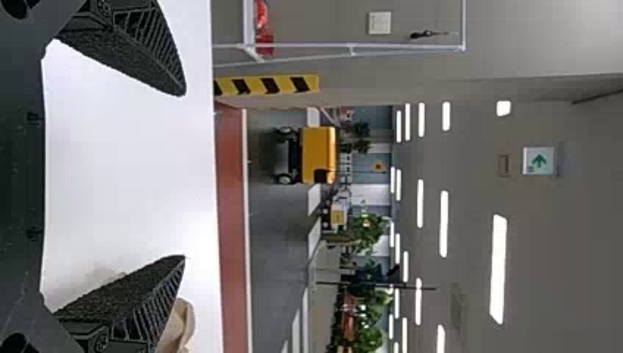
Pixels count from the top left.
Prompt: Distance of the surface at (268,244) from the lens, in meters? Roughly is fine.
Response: The depth is 3.83 meters.

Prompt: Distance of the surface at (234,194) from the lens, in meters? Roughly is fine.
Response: The depth is 2.77 meters.

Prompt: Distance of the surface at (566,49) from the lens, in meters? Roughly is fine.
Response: The depth is 1.69 meters.

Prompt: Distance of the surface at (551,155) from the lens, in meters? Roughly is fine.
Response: The depth is 2.58 meters.

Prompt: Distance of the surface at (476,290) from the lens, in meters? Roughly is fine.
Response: The depth is 4.46 meters.

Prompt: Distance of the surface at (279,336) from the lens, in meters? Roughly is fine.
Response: The depth is 4.33 meters.

